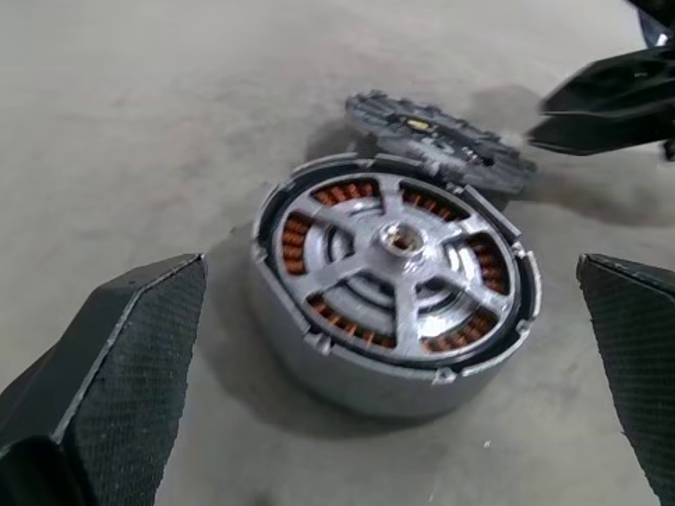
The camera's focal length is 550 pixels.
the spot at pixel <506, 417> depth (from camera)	17.3 cm.
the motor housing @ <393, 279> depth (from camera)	16.2 cm.
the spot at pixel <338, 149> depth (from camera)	24.7 cm.
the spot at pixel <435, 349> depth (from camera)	15.3 cm.
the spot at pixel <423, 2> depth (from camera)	39.8 cm.
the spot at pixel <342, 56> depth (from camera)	31.2 cm.
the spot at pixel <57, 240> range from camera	18.2 cm.
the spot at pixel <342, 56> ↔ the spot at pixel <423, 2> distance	12.9 cm.
